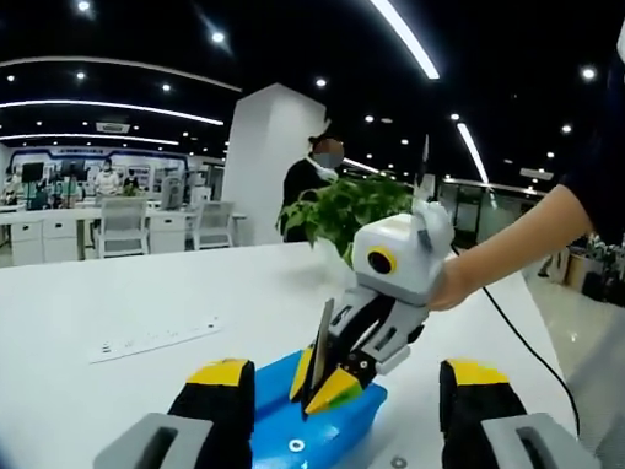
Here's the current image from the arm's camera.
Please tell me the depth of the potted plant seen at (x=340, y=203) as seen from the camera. 68.9 cm.
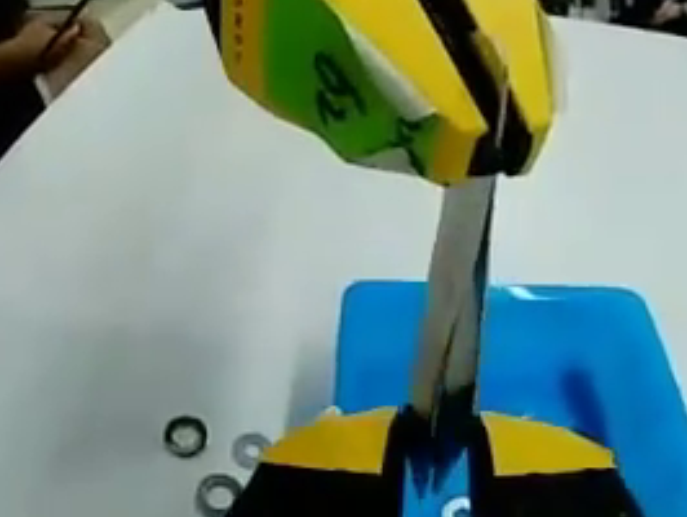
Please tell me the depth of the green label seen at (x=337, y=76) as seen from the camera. 6.0 cm.
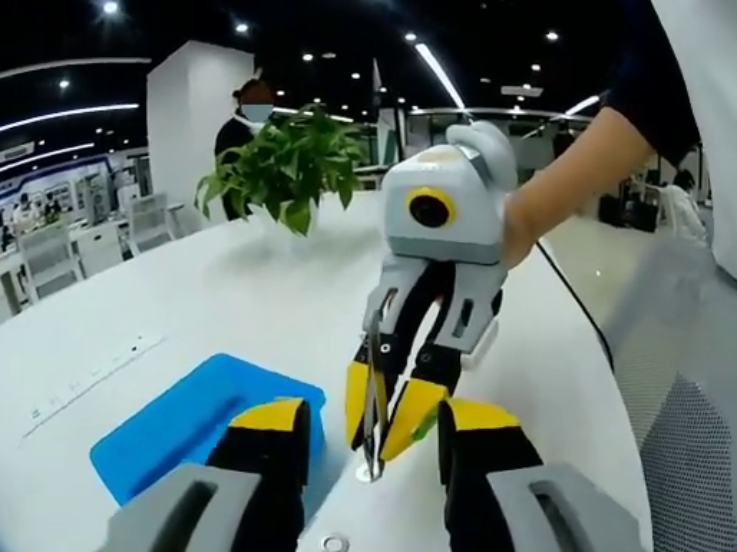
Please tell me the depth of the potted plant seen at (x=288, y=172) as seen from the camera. 51.4 cm.
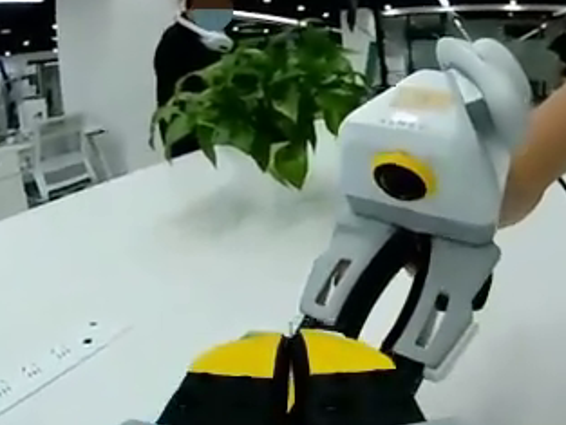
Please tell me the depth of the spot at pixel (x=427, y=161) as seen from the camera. 13.1 cm.
